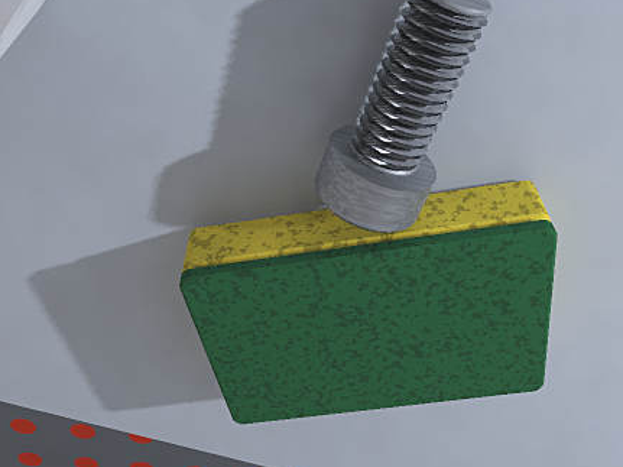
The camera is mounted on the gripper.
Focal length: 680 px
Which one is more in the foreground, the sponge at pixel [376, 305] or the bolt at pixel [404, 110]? The bolt
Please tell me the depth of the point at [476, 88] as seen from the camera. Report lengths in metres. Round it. 0.19 metres
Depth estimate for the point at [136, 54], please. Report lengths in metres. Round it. 0.18 metres
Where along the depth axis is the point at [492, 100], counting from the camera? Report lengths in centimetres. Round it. 19 centimetres
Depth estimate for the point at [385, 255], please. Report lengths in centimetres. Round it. 19 centimetres
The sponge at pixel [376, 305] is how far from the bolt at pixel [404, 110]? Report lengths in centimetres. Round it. 6 centimetres
